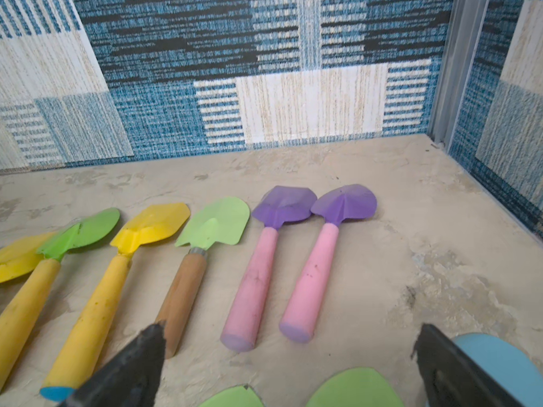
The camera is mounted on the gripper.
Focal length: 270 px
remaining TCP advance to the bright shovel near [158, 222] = 18.0 centimeters
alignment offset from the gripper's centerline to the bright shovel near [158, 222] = left by 14.4 centimeters / down by 6.8 centimeters
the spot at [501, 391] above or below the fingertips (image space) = below
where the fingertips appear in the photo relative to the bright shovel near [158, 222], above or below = below
